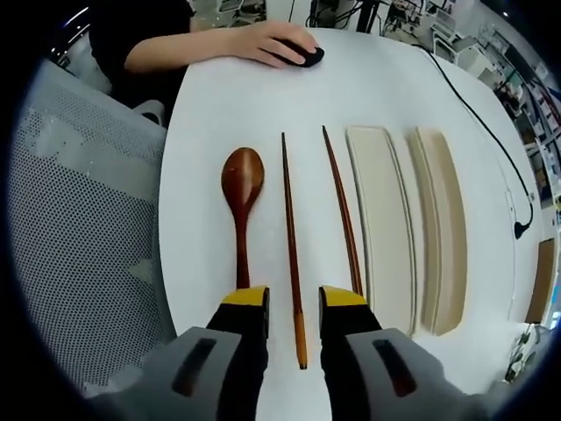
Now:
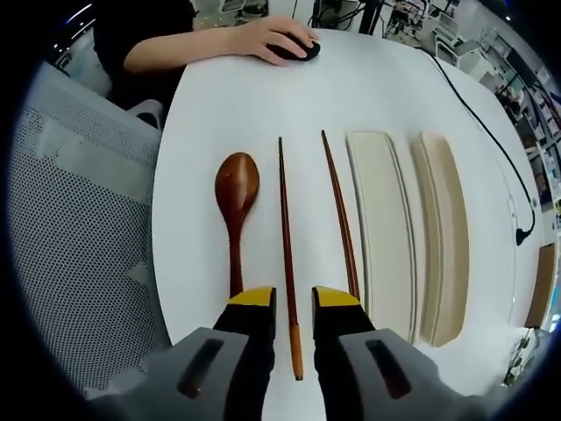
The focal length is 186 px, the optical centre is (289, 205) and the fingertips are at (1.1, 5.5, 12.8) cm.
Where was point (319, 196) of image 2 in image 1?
[320, 190]
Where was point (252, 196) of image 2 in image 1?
[258, 189]
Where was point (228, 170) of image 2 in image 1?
[233, 165]
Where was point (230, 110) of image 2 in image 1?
[233, 108]
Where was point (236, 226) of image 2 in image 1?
[242, 218]
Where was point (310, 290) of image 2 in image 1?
[317, 288]
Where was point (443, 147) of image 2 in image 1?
[439, 142]
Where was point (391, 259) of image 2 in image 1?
[391, 249]
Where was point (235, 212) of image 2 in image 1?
[240, 204]
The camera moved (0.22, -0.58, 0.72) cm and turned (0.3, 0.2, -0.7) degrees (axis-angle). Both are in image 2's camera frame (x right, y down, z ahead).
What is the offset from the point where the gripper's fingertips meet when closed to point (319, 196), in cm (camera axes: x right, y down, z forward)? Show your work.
In image 1: (320, 190)
Lens distortion: small
Corrected for the turn = (320, 190) rotated by (-0.3, -0.2, 0.7) degrees = (319, 191)
Shift in y = 191 - 196 = -5 px, too small to triangulate
Depth ≈ 16.0 cm
Right of the camera = (x - centre x) × depth / focal length = (319 - 289) × 16.0 / 186 = 2.6 cm
Down from the camera = (y - centre y) × depth / focal length = (196 - 205) × 16.0 / 186 = -0.8 cm
From the fingertips = (right, down, depth) - fingertips = (2.6, -0.8, 16.0) - (1.1, 5.5, 12.8) = (1.5, -6.3, 3.2) cm
Between the fingers? no
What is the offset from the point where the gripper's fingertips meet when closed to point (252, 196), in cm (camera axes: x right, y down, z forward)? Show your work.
In image 1: (258, 189)
Lens distortion: small
Corrected for the turn = (258, 189) rotated by (-0.3, -0.2, 0.7) degrees = (258, 190)
Shift in x = 258 - 252 = 6 px, too small to triangulate
Depth ≈ 15.2 cm
Right of the camera = (x - centre x) × depth / focal length = (252 - 289) × 15.2 / 186 = -3.0 cm
Down from the camera = (y - centre y) × depth / focal length = (196 - 205) × 15.2 / 186 = -0.7 cm
From the fingertips = (right, down, depth) - fingertips = (-3.0, -0.7, 15.2) - (1.1, 5.5, 12.8) = (-4.1, -6.2, 2.4) cm
Between the fingers? no
